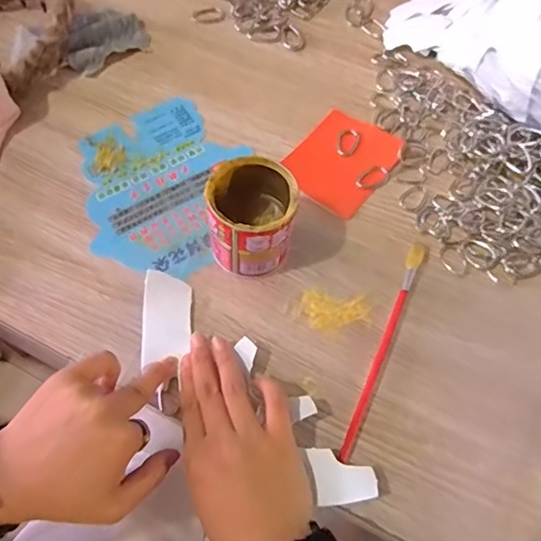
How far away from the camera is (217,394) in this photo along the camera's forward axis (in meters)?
0.335

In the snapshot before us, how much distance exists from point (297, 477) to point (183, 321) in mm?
140

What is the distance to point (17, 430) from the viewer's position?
0.280m

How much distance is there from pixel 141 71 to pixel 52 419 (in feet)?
1.197

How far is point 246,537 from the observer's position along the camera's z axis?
0.969ft

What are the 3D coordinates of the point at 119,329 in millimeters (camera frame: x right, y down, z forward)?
(-116, 45, 388)

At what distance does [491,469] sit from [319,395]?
0.122 m

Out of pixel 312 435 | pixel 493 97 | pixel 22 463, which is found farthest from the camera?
pixel 493 97

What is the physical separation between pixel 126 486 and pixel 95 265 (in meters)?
0.182

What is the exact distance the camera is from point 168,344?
0.374 meters

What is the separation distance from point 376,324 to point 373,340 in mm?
14

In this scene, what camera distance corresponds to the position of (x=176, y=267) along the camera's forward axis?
409 millimetres

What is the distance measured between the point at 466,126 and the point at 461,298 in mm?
167

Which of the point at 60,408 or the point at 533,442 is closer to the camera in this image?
the point at 60,408

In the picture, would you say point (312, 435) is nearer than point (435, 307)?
Yes

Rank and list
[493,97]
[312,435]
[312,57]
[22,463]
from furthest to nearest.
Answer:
[312,57]
[493,97]
[312,435]
[22,463]

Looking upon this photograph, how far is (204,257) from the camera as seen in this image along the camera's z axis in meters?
0.417

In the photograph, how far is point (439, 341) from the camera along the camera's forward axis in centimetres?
39.0

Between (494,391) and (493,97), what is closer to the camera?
(494,391)

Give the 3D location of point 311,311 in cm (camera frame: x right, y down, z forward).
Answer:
(3.1, 3.2, 39.6)

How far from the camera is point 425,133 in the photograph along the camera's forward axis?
0.482m

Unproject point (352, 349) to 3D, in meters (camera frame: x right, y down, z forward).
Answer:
(0.060, 0.058, 0.381)

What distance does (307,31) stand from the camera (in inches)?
21.28
